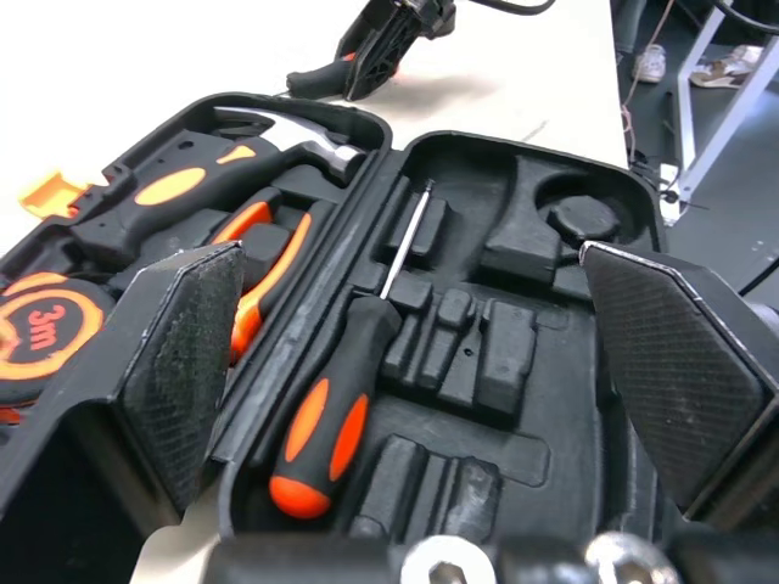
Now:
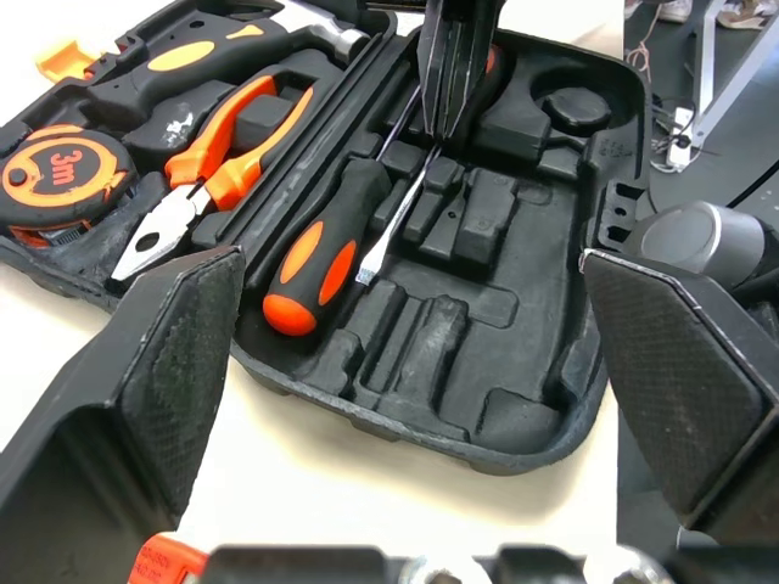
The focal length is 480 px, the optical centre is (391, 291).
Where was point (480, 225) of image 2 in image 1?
[501, 370]
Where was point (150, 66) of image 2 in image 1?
[137, 200]
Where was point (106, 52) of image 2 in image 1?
[92, 185]
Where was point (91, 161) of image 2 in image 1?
[74, 317]
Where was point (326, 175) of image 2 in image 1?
[330, 319]
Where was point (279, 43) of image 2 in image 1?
[272, 164]
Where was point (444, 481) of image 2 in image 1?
out of view
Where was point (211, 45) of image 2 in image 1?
[201, 173]
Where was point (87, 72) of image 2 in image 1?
[71, 207]
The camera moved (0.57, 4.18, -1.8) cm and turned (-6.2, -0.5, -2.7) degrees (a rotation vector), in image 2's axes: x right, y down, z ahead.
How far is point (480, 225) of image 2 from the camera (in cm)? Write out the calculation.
Same point in image 1: (501, 370)
Lens distortion: small
Corrected for the turn = (501, 370) rotated by (6.2, 0.5, 2.7) degrees = (501, 323)
Shift in y = 323 - 225 = 98 px
Pixels from centre = 323 - 291 = 32 px
Depth = (focal length * move down - pixels from centre * move ahead) / shift = (480 * 4.18 - 32 * (-1.8)) / 98 = (2006.4 - (-57.6)) / 98 = 2064 / 98 = 21.1 cm
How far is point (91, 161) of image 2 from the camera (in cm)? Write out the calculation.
Same point in image 1: (74, 317)
Lens distortion: small
Corrected for the turn = (74, 317) rotated by (6.2, 0.5, 2.7) degrees = (80, 250)
Shift in y = 250 - 161 = 89 px
Pixels from centre = 250 - 291 = -41 px
Depth = (focal length * move down - pixels from centre * move ahead) / shift = (480 * 4.18 - (-41) * (-1.8)) / 89 = (2006.4 - 73.8) / 89 = 1932.6 / 89 = 21.7 cm
